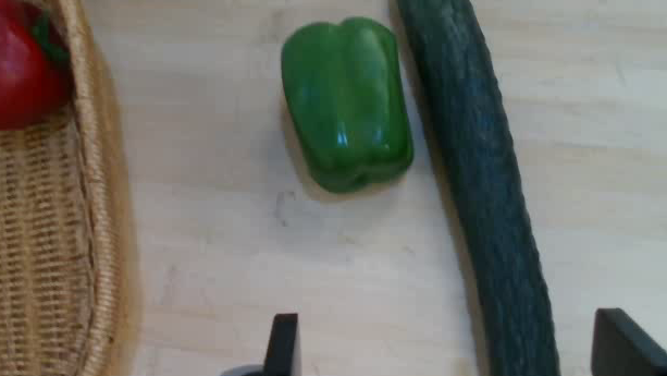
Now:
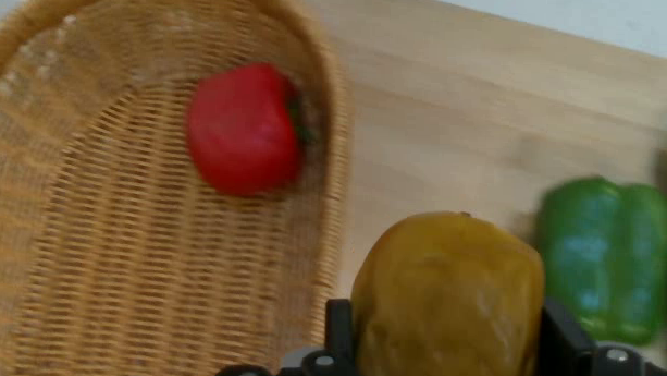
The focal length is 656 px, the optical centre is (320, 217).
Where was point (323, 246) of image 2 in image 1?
[89, 150]
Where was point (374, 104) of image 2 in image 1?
[131, 13]
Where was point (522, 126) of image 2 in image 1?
[269, 2]
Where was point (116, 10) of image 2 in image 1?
out of view
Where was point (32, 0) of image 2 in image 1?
out of view
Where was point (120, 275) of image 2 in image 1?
out of view
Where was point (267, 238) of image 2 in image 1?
[59, 166]
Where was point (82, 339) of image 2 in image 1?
out of view
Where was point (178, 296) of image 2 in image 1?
out of view
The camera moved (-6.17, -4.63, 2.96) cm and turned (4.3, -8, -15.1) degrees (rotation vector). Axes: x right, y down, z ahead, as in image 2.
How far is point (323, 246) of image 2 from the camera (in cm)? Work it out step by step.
Same point in image 1: (89, 150)
Lens distortion: small
Without the rotation = (89, 150) rotated by (-4.3, 8, 15.1) degrees = (206, 157)
Disparity in x = 206 − 323 = -117 px
Pixels from centre = 206 − 320 = -114 px
Depth = (focal length × move right − pixels from centre × move ahead) / disparity = (656 × (-6.17) − (-114) × 2.96) / (-117) = (-4047.52 − (-337.44)) / (-117) = -3710.08 / (-117) = 31.7 cm
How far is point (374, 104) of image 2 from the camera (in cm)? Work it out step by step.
Same point in image 1: (131, 13)
Lens distortion: small
Without the rotation = (131, 13) rotated by (-4.3, 8, 15.1) degrees = (279, 41)
Disparity in x = 279 − 374 = -95 px
Pixels from centre = 279 − 320 = -41 px
Depth = (focal length × move right − pixels from centre × move ahead) / disparity = (656 × (-6.17) − (-41) × 2.96) / (-95) = (-4047.52 − (-121.36)) / (-95) = -3926.16 / (-95) = 41.3 cm
